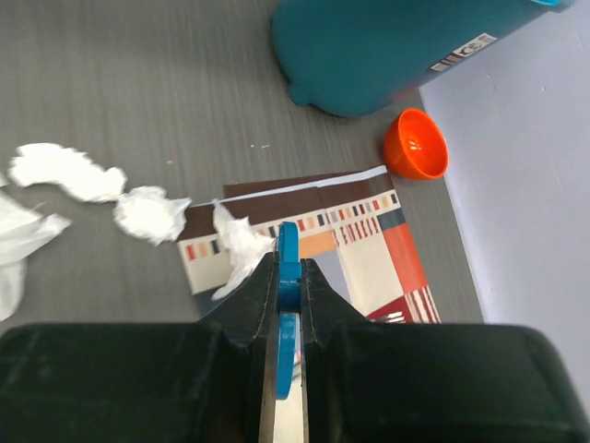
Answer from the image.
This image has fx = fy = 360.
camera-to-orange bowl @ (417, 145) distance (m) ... 0.561
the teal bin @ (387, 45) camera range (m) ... 0.364
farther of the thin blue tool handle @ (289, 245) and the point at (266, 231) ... point at (266, 231)
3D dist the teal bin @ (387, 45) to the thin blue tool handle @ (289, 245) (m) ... 0.307
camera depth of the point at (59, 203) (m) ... 0.294
